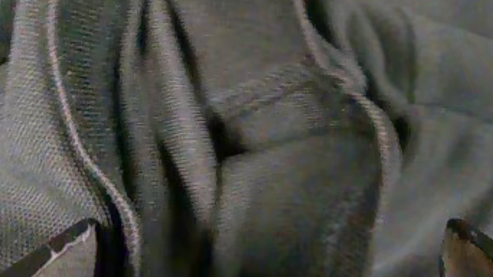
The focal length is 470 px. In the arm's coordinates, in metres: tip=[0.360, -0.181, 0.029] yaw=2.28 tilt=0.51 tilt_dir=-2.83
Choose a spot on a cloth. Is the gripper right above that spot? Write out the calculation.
Cloth: pixel (234, 106)
Going straight down, the gripper lands at: (243, 195)
Error right in the picture: about -0.003 m
Error up in the picture: about 0.027 m
Picture right, in the arm's axes = (cos(yaw), sin(yaw)) = (cos(2.28), sin(2.28)) = (-0.651, 0.759)
Picture up, in the arm's axes = (-sin(yaw), cos(yaw)) = (-0.759, -0.651)
Move = error right * picture right + error up * picture up = -0.003 * (-0.651, 0.759) + 0.027 * (-0.759, -0.651) = (-0.019, -0.020) m
New position = tip + move = (0.360, -0.181) + (-0.019, -0.020) = (0.341, -0.201) m
Length of the move = sqrt((-0.019)^2 + (-0.020)^2) = 0.028 m
Lined up (within 0.02 m)? 0.028 >= 0.02, so no
